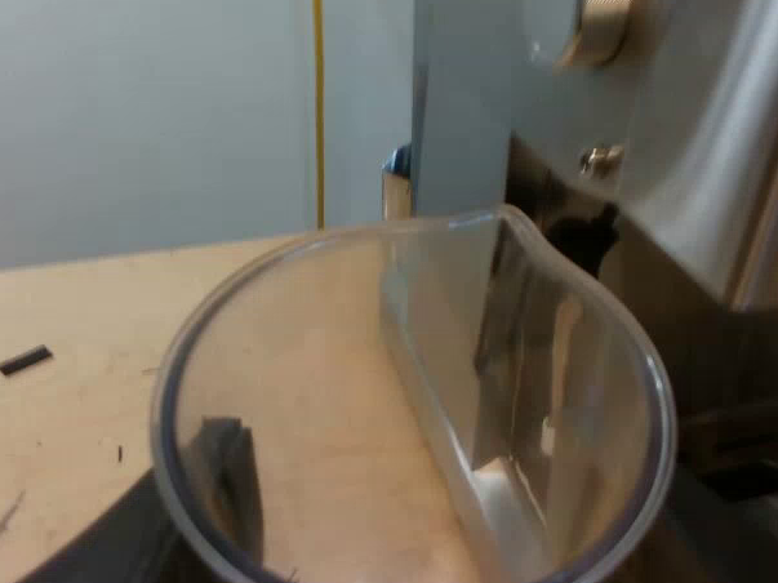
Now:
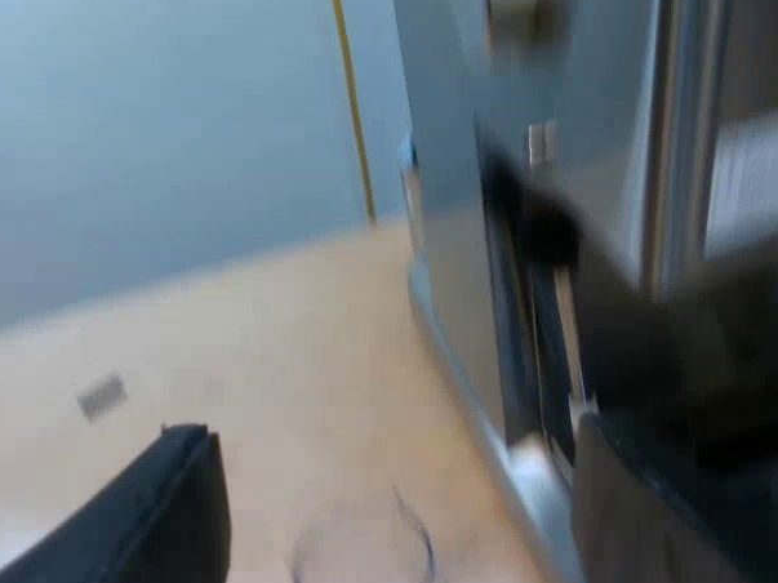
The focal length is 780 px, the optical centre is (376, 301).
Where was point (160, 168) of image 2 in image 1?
[105, 148]
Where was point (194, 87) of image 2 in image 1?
[153, 69]
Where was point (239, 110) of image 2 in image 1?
[197, 101]
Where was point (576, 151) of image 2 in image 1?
[650, 156]
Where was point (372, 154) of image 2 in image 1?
[328, 167]
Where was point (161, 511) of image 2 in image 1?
on the gripper
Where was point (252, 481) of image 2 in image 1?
hidden
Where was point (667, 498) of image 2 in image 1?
on the gripper
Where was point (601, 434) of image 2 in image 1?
on the gripper
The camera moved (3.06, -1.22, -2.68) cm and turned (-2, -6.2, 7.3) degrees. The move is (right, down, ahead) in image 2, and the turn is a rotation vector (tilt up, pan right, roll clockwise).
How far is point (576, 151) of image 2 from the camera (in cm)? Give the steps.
Match in image 1: (650, 156)
Lens distortion: small
With the camera's turn undone = (650, 156) rotated by (2, 6.2, -7.3) degrees = (727, 79)
Disparity in x = 727 - 576 = 151 px
Pixels from centre = 727 - 376 = 351 px
Depth = (focal length * move right - pixels from centre * move ahead) / disparity = (780 * 3.06 - 351 * (-2.68)) / 151 = (2386.8 - (-940.68)) / 151 = 3327.48 / 151 = 22.0 cm
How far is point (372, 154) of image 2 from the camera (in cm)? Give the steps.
Match in image 1: (328, 167)
Lens distortion: small
With the camera's turn undone = (328, 167) rotated by (2, 6.2, -7.3) degrees = (394, 141)
Disparity in x = 394 - 372 = 22 px
Pixels from centre = 394 - 376 = 18 px
Depth = (focal length * move right - pixels from centre * move ahead) / disparity = (780 * 3.06 - 18 * (-2.68)) / 22 = (2386.8 - (-48.24)) / 22 = 2435.04 / 22 = 110.7 cm
